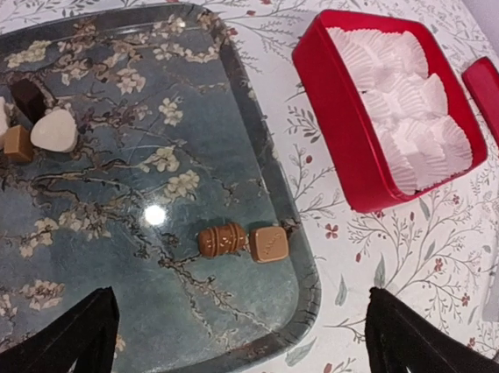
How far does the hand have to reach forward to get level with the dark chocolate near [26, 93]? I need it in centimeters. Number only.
11.5
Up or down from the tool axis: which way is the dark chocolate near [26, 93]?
up
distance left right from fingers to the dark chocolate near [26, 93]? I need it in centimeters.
left: 15.4
